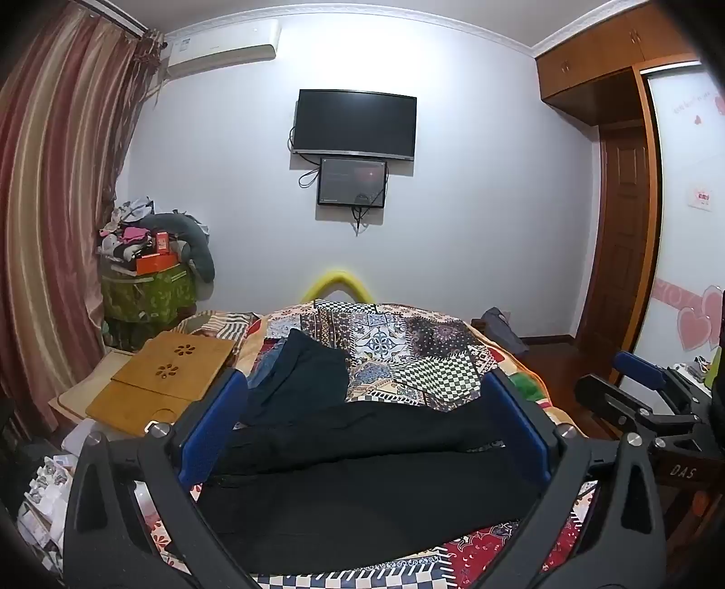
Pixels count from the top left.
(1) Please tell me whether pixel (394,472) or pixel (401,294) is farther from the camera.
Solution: Pixel (401,294)
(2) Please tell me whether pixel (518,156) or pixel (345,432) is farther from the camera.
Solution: Pixel (518,156)
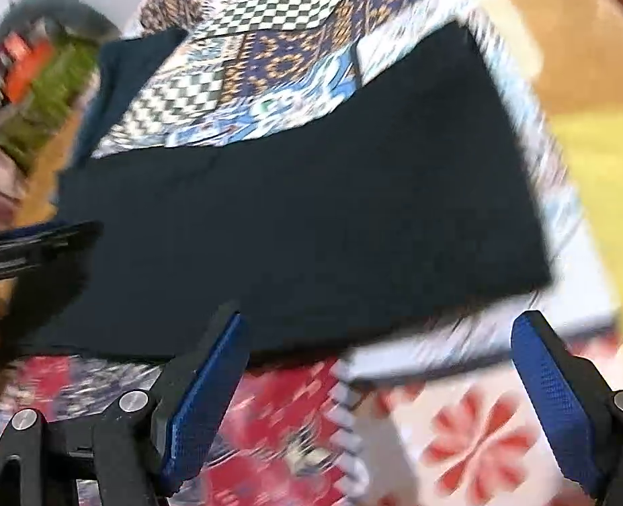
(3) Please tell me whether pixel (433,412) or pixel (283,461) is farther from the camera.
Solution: Pixel (283,461)
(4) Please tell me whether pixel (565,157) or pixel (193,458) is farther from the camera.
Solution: Pixel (565,157)
